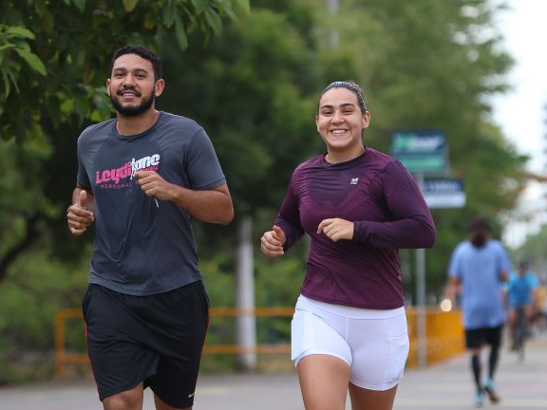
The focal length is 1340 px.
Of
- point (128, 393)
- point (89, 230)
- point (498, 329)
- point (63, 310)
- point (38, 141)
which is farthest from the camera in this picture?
point (63, 310)

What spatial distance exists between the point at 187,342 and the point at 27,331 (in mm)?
18049

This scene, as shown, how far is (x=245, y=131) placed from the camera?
19373mm

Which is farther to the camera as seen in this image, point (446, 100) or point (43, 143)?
point (446, 100)

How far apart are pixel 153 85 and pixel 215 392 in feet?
36.9

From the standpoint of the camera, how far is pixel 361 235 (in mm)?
5819

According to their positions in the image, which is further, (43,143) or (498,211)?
(498,211)

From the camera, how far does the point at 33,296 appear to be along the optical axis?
23.9 meters

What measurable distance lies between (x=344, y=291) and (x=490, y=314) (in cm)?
772

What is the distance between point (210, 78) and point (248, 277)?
19.1 ft

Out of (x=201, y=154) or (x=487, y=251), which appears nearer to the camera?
(x=201, y=154)

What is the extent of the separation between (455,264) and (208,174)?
8.32 metres

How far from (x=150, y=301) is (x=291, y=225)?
0.90m

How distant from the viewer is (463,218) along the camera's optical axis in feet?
128

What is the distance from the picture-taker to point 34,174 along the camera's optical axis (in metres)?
17.6

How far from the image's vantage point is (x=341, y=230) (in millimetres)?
5795

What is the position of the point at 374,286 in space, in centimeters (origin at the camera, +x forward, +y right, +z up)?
(603, 45, -36)

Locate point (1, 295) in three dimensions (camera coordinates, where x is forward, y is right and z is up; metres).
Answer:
(24.13, -4.90, -1.63)

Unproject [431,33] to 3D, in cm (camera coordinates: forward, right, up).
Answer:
(3793, 447, 484)

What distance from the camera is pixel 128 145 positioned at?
5.84m

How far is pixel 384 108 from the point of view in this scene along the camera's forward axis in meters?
35.6

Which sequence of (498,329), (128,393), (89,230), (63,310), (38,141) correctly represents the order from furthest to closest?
(63,310), (89,230), (498,329), (38,141), (128,393)

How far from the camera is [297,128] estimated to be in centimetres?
2014
